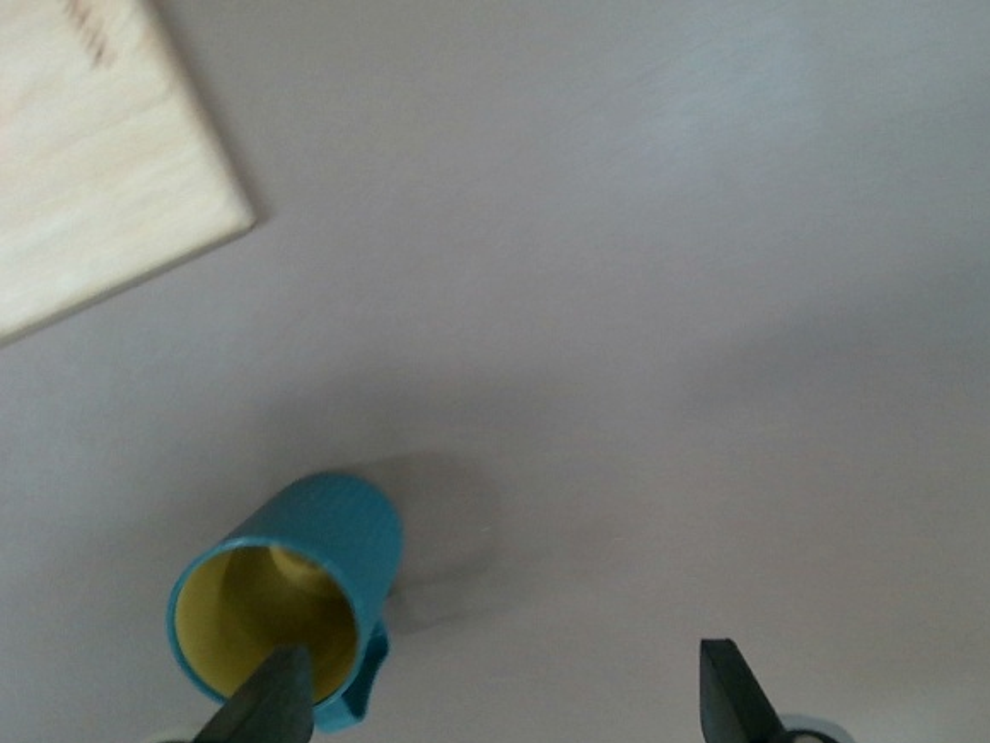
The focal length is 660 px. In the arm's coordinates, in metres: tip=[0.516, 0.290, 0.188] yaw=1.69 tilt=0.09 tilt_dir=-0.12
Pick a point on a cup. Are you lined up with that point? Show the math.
Cup: pixel (291, 598)
Going straight down, the gripper lands at: (533, 454)
Gap right in the picture ≈ -0.127 m
Gap up in the picture ≈ -0.070 m
Picture right, in the arm's axes = (cos(yaw), sin(yaw)) = (cos(1.69), sin(1.69)) = (-0.119, 0.993)
Picture up, in the arm's axes = (-sin(yaw), cos(yaw)) = (-0.993, -0.119)
Move = gap right * picture right + gap up * picture up = -0.127 * (-0.119, 0.993) + (-0.070) * (-0.993, -0.119) = (0.085, -0.118) m
Goal = tip + move = (0.516, 0.290) + (0.085, -0.118) = (0.601, 0.172) m
Length of the move = sqrt(0.085^2 + (-0.118)^2) = 0.145 m
Lined up (within 0.02 m)? 0.145 >= 0.02, so no
